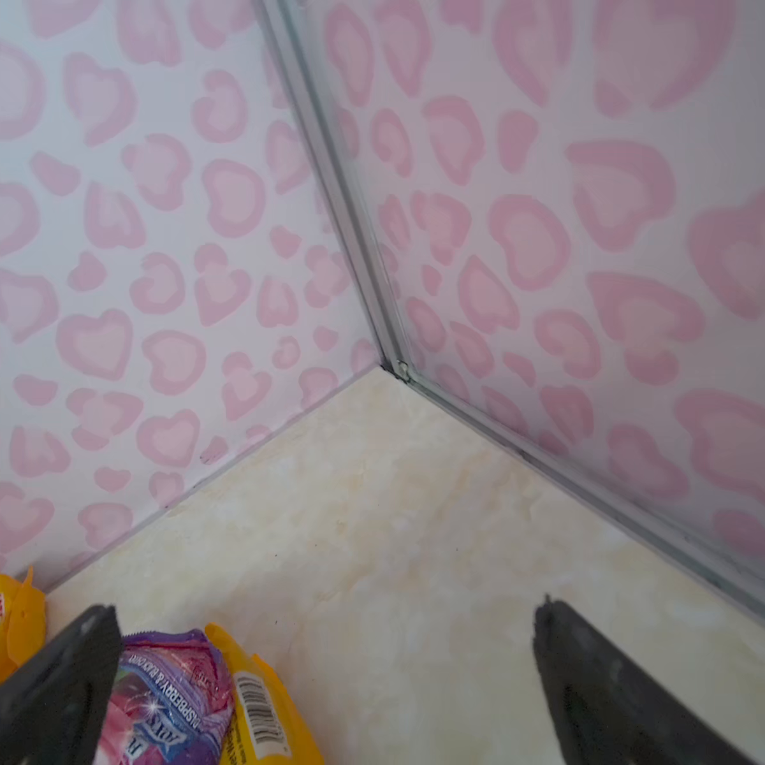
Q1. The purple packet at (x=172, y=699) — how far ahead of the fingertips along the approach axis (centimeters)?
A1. 7.6

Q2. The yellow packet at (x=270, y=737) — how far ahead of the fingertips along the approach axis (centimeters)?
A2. 5.9

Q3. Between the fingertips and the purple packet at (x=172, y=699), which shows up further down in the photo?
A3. the purple packet at (x=172, y=699)

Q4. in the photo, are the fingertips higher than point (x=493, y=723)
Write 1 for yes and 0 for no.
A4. 1

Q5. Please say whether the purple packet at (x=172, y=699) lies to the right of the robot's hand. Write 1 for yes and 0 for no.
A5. 0

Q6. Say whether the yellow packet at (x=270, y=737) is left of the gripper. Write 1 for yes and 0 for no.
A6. 1

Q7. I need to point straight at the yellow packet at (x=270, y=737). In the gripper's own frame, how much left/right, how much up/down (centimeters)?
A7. left by 2.6, then down by 16.2

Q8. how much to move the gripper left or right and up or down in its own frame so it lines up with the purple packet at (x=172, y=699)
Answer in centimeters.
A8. left by 8.1, then down by 16.1

